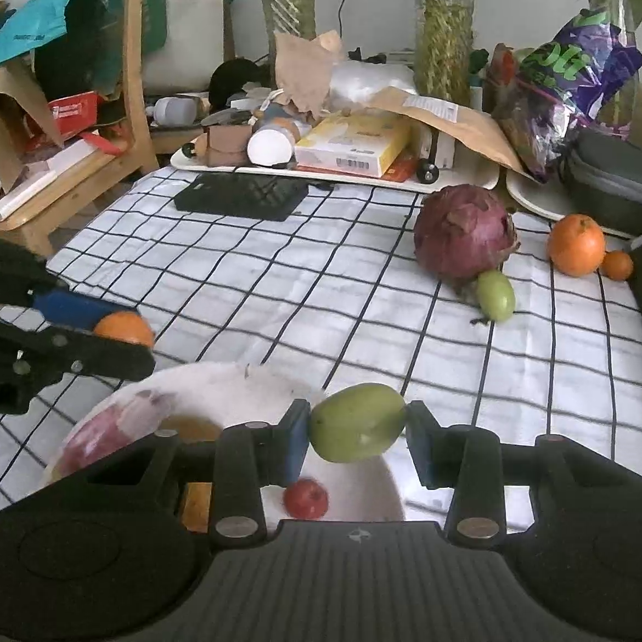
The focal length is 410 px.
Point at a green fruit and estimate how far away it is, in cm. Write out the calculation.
Pixel: (356, 425)
Opposite edges: (348, 388), (367, 457)
Size in the image = sqrt((367 - 348)**2 + (457 - 388)**2) = 72 px
Actual size ~ 2.5 cm
Depth = focal length * actual size / size in the image = 410 * 2.5 / 72 = 14.2 cm
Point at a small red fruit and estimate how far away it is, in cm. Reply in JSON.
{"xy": [307, 496], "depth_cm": 18.2}
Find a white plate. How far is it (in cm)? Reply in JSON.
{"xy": [221, 393], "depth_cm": 22.9}
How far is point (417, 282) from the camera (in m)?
0.322
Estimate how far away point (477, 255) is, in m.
0.278
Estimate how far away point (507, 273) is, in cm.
32.7
